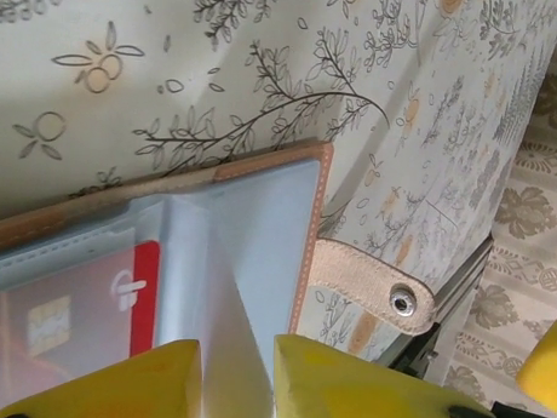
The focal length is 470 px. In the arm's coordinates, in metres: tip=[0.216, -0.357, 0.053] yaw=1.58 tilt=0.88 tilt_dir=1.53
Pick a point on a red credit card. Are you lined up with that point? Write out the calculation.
Red credit card: pixel (56, 320)
Where the gripper would land if it went straight down: (142, 298)
Offset right in the picture ≈ -0.020 m
Offset up in the picture ≈ 0.008 m, ignoring height (the point only appears below the landing spot because of the viewpoint)
Picture right, in the arm's axes = (cos(yaw), sin(yaw)) = (cos(1.58), sin(1.58)) = (-0.009, 1.000)
Picture up, in the arm's axes = (-sin(yaw), cos(yaw)) = (-1.000, -0.009)
Move = offset right × picture right + offset up × picture up = -0.020 × (-0.009, 1.000) + 0.008 × (-1.000, -0.009) = (-0.008, -0.020) m
New position = tip + move = (0.216, -0.357) + (-0.008, -0.020) = (0.208, -0.377) m
Distance to move = √((-0.008)² + (-0.020)²) = 0.022 m
Lined up (within 0.02 m)? 0.022 ≥ 0.02, so no
